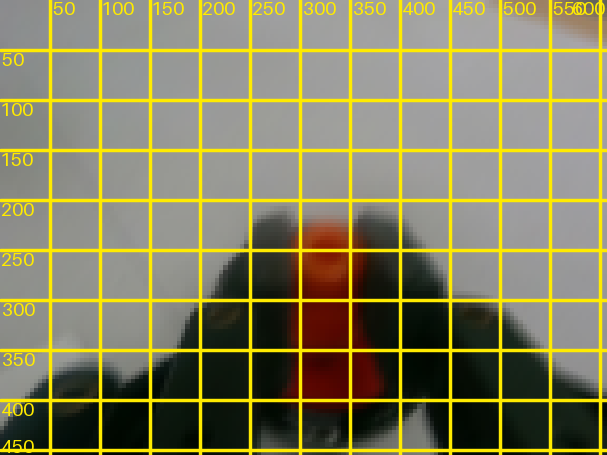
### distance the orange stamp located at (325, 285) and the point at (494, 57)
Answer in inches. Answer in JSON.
{"result_in": 8.5}

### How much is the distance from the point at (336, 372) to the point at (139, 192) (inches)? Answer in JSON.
{"result_in": 4.5}

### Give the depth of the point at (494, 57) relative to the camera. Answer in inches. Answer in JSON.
{"result_in": 9.6}

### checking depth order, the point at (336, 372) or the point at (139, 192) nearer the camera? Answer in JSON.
{"result": "point at (336, 372)"}

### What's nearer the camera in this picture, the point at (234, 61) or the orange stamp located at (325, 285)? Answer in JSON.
{"result": "orange stamp located at (325, 285)"}

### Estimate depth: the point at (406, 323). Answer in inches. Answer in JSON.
{"result_in": 3.0}

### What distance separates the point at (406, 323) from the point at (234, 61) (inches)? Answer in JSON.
{"result_in": 8.1}

